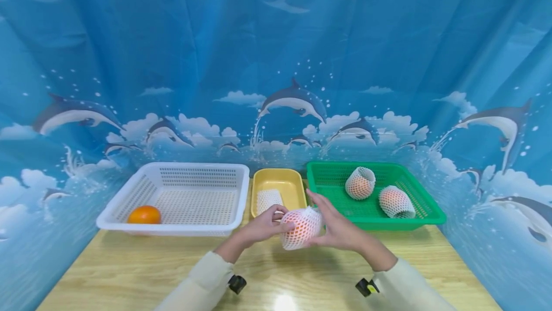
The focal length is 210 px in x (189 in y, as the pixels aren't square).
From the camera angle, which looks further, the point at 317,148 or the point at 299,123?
the point at 317,148

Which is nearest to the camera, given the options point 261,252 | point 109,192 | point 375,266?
point 375,266

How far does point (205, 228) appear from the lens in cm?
60.8

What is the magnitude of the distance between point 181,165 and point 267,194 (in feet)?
1.018

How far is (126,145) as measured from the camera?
0.635 m

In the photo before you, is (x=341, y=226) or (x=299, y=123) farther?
(x=299, y=123)

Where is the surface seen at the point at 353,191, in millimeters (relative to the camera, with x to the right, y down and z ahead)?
(262, 134, 696)

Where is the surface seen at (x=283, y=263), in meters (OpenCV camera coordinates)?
(0.020, 0.306, 0.528)

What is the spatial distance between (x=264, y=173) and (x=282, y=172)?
0.064m

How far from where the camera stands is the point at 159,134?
0.646 m

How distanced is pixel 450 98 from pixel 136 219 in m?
0.918

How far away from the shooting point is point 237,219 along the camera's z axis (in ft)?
1.760

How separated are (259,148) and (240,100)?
0.187 meters

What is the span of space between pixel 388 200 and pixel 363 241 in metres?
0.316

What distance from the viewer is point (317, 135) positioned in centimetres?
64.5

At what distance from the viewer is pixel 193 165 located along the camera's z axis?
2.290ft

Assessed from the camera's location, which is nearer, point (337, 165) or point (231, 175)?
point (231, 175)

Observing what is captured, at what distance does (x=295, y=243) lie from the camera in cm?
44.4

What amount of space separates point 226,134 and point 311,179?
30.5 cm

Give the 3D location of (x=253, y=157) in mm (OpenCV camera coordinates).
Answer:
(-77, 8, 704)

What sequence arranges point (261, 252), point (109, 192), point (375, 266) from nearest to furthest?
1. point (375, 266)
2. point (261, 252)
3. point (109, 192)

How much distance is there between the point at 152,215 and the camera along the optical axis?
577 millimetres

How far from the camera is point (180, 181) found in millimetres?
724
